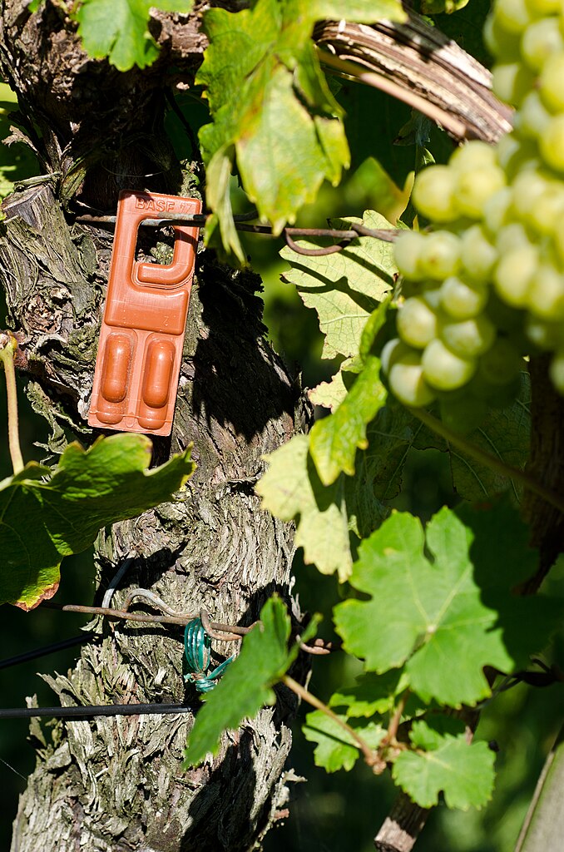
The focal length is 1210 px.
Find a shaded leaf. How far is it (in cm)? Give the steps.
Pixel: (245, 682)
Edge pixels: (185, 768), (288, 616)
Span in the image = sqrt((288 - 185)**2 + (768 - 616)**2) = 184 px
Real span ~ 5.9 cm
Distance from the camera = focal length * real span / span in the image = 1210 * 5.9 / 184 = 38.8 cm
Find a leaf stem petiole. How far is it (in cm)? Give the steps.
Pixel: (329, 712)
Edge pixels: (284, 675), (384, 765)
Span in the image = sqrt((384 - 284)**2 + (765 - 675)**2) = 135 px
Real span ~ 4.4 cm
Distance from the camera = focal length * real span / span in the image = 1210 * 4.4 / 135 = 39.4 cm
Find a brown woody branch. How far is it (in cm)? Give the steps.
Pixel: (418, 73)
Edge pixels: (319, 24), (509, 119)
Span in the image = sqrt((509 - 319)**2 + (119 - 24)**2) = 212 px
Real span ~ 6.9 cm
Distance from the camera = focal length * real span / span in the image = 1210 * 6.9 / 212 = 39.4 cm
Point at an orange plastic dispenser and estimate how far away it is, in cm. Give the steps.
Pixel: (144, 322)
Edge pixels: (129, 431), (160, 194)
Span in the image = sqrt((160 - 129)**2 + (431 - 194)**2) = 239 px
Real span ~ 9.9 cm
Distance from the camera = focal length * real span / span in the image = 1210 * 9.9 / 239 = 50.1 cm
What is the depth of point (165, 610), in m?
0.521
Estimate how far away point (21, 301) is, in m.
0.511
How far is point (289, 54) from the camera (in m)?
0.367
